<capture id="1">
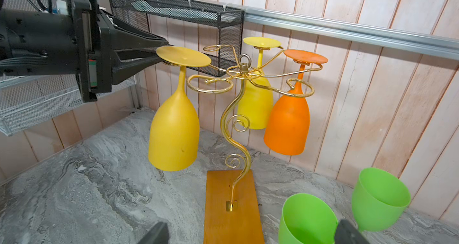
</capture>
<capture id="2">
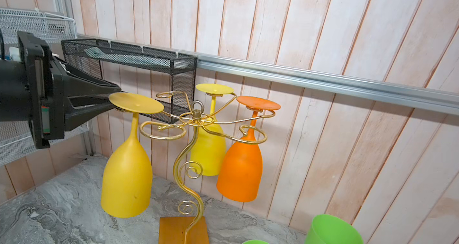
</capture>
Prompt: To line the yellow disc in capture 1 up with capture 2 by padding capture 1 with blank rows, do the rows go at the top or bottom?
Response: top

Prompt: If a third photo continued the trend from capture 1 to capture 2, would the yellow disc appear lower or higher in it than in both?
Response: lower

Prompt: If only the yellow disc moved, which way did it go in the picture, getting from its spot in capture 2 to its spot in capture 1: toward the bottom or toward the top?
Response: toward the top

